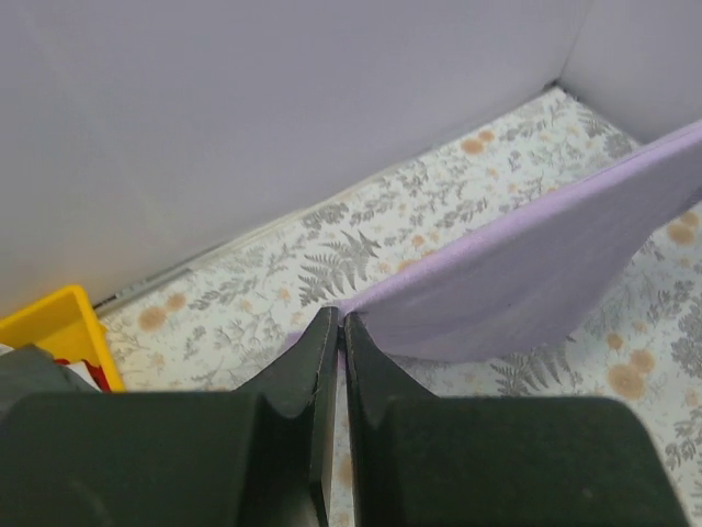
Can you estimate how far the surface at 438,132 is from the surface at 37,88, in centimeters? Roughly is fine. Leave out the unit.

60

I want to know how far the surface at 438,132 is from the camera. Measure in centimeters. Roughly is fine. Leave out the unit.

78

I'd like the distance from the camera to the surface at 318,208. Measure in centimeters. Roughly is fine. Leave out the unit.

72

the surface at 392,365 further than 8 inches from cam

No.

